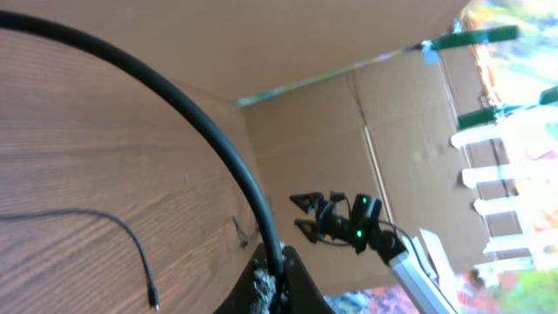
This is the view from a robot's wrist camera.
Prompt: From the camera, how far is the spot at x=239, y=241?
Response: I'd estimate 0.770 m.

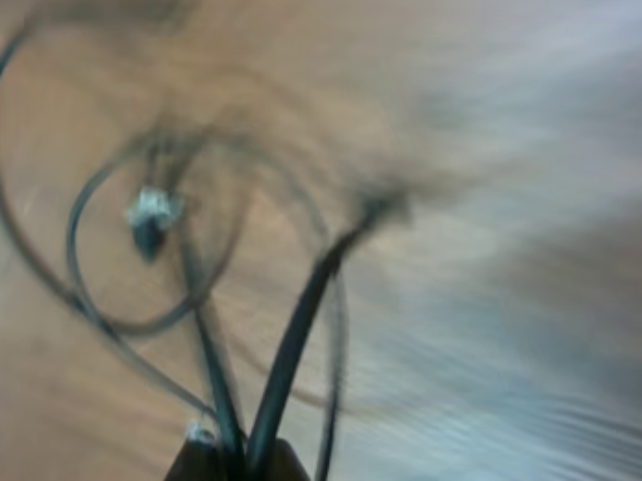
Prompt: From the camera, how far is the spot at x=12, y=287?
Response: I'd estimate 0.319 m.

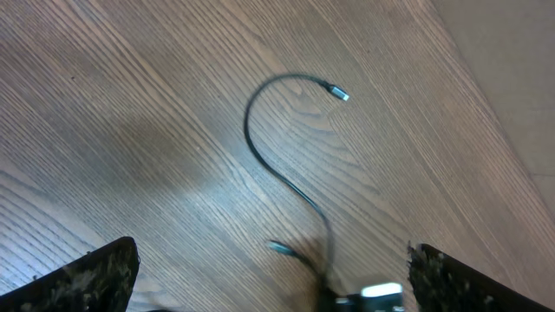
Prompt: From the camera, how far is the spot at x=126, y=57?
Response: I'd estimate 0.296 m.

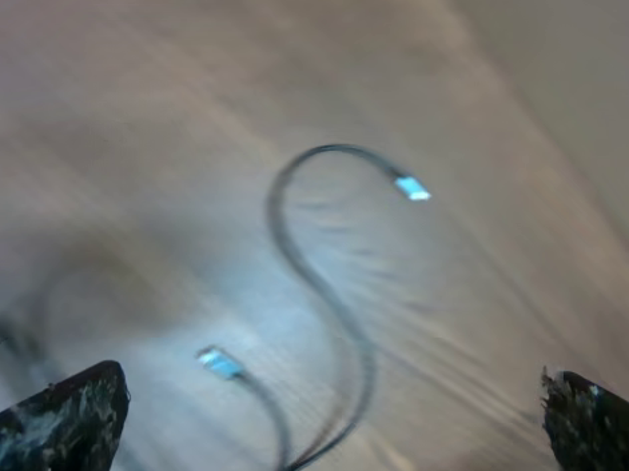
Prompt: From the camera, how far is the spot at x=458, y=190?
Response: I'd estimate 0.434 m.

